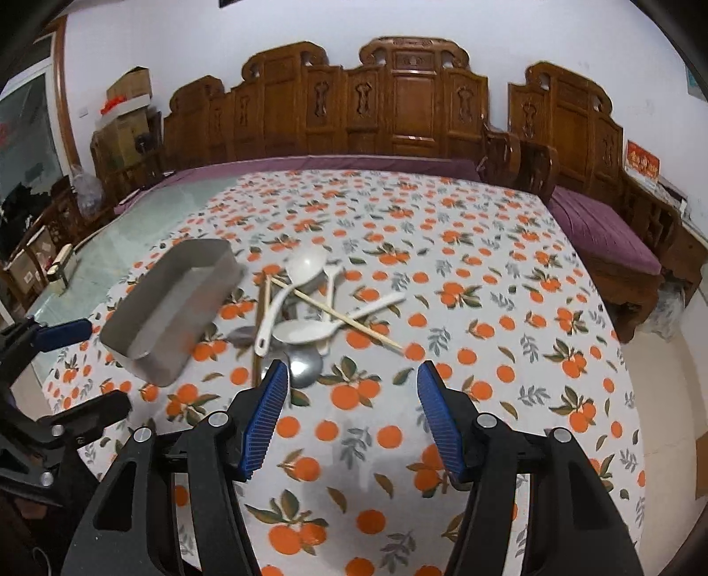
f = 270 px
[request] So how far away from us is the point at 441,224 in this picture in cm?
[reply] 44.5
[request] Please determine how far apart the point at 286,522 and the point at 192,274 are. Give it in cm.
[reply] 37.1
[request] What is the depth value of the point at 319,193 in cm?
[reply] 56.8
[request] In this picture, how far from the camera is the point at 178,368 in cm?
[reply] 25.0
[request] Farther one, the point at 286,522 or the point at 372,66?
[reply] point at 372,66
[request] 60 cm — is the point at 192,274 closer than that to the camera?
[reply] Yes
